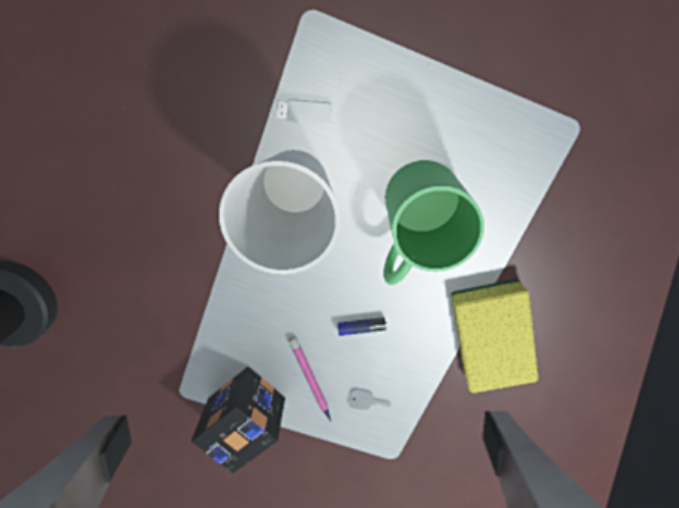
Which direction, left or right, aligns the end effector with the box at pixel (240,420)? left
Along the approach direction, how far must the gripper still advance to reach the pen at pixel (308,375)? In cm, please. 31.1 centimetres
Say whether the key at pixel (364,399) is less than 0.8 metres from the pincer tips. yes
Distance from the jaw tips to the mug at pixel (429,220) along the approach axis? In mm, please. 310 millimetres
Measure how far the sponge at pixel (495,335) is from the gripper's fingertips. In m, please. 0.363 metres
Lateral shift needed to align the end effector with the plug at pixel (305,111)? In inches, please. left: 0.9 inches
